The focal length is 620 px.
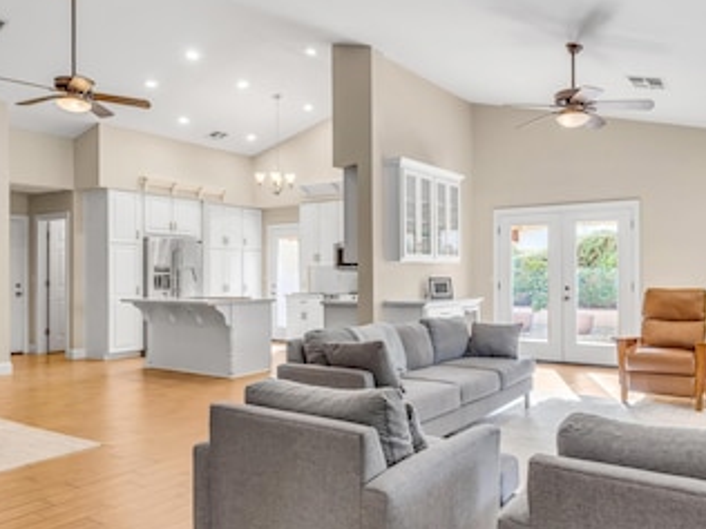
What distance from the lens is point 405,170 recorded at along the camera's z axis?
6.32m

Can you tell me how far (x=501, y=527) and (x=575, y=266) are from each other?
646cm

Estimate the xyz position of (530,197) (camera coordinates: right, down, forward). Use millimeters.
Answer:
(2301, -853, 7731)

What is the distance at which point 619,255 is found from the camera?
23.4ft

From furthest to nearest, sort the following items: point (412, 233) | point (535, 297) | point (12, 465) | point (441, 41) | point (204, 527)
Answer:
1. point (535, 297)
2. point (412, 233)
3. point (441, 41)
4. point (12, 465)
5. point (204, 527)

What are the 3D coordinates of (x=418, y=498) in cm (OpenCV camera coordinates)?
(21, 70, 184)

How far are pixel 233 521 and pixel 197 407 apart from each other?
3.89 metres

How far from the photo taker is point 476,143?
8.15 m

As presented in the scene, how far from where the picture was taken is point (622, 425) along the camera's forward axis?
1.49 meters

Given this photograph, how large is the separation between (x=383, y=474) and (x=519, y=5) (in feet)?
11.1

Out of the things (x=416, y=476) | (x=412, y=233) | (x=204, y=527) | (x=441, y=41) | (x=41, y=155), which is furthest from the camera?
(x=41, y=155)

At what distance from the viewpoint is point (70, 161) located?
31.2ft

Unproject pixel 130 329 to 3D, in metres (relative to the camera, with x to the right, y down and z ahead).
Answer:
(-3.12, 0.94, 9.57)

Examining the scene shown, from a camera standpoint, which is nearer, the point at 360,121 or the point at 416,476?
the point at 416,476

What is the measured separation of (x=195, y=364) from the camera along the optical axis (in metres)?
7.78

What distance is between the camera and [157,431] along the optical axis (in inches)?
198

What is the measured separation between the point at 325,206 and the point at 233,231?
7.13 ft

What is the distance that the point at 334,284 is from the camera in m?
8.88

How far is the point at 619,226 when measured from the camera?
711 centimetres

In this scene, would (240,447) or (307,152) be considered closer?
(240,447)

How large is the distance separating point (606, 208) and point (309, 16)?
4.09 metres

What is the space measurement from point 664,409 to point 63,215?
8.50 meters

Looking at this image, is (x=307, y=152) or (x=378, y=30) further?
(x=307, y=152)
